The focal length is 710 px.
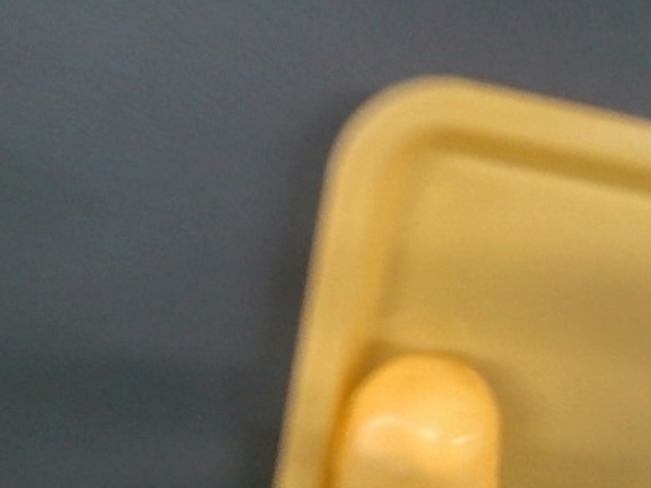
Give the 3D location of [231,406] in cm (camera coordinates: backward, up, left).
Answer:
(-28.0, -6.3, 3.6)

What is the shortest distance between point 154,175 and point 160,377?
7.7cm

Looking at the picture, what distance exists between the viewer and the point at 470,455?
8.62 inches

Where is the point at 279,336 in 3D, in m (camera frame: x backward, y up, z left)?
(-0.273, -0.035, 0.017)

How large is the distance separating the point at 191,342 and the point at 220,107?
88 millimetres

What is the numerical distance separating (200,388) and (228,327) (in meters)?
0.027

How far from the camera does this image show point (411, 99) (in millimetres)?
230

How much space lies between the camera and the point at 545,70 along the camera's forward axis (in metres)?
0.246

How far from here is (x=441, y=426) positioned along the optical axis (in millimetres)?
220

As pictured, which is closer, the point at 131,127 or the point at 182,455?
the point at 131,127

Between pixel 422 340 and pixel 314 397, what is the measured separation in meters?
0.047

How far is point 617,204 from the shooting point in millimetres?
250

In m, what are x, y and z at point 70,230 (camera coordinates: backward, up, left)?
(-0.271, 0.004, 0.091)

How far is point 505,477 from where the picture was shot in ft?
0.893

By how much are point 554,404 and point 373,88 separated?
137 millimetres

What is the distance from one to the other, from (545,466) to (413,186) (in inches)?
4.88

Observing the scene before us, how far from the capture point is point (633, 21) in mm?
241

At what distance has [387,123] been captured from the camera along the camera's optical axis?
0.231 m

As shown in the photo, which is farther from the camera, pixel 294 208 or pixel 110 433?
pixel 110 433

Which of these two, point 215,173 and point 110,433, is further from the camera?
point 110,433

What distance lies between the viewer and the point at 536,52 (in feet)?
0.806
